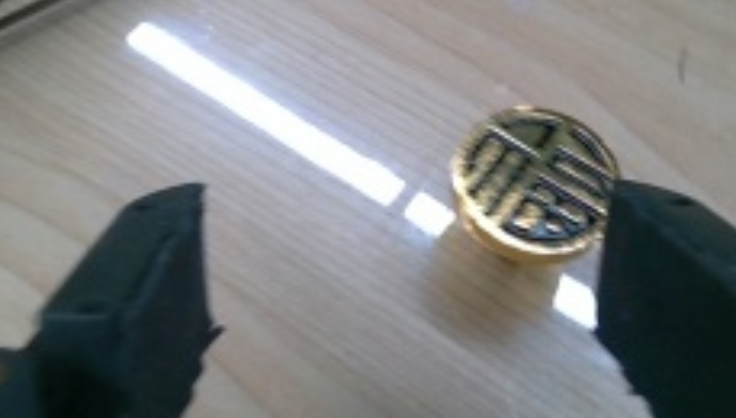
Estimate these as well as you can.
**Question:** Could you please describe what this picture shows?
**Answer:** A round, gold-coloured object with a raised character-like design sits on a glossy, light wood-grain surface between two dark gripper jaws, with bright reflections of light on the surface.

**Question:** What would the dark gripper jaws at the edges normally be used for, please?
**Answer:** Grasping and holding objects.

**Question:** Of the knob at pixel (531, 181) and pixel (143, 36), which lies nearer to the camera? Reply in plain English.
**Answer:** The knob at pixel (531, 181) sits closer.

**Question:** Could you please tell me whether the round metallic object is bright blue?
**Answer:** No, it's gold-coloured with dark recesses.

